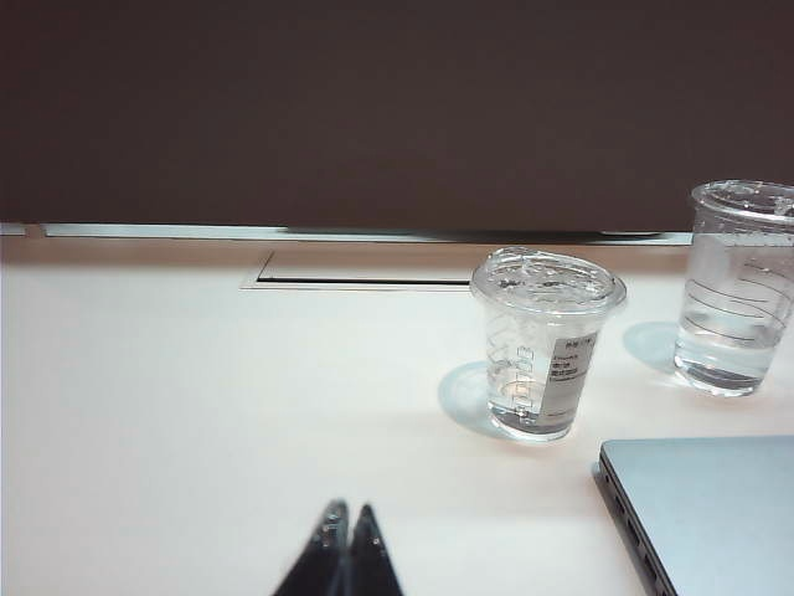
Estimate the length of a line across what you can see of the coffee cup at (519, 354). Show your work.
True size ≈ 12.2 cm
Edge pixels: (493, 418), (562, 254)
Apparent size = √((562 − 493)² + (418 − 254)²) = 178 px
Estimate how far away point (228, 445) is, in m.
0.374
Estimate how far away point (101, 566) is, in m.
0.288
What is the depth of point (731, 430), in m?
0.396
